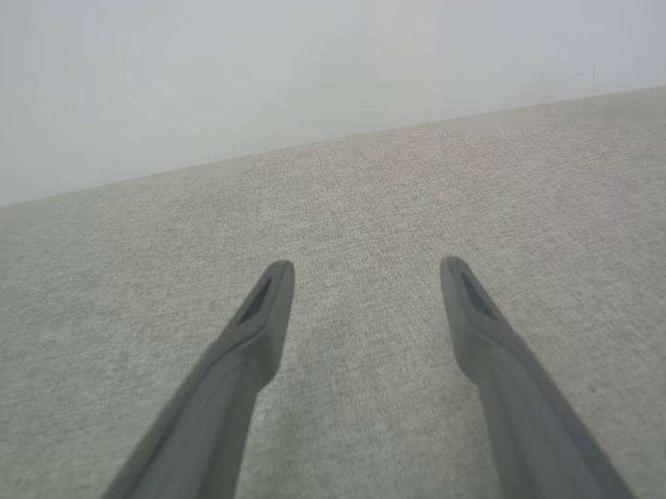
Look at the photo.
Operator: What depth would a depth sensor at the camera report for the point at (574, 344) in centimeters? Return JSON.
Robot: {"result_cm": 11.5}
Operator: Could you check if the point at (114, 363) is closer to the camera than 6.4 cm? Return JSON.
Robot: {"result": false}
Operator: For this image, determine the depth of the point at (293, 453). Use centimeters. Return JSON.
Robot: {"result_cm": 10.7}
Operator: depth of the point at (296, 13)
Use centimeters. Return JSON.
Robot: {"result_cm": 41.0}
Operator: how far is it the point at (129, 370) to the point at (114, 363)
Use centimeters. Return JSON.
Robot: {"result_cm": 0.9}
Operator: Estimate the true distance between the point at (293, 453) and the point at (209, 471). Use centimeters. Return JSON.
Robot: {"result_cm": 4.7}
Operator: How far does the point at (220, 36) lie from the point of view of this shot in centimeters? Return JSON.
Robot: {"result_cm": 41.5}
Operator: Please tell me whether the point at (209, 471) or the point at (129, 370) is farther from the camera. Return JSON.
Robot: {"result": "point at (129, 370)"}
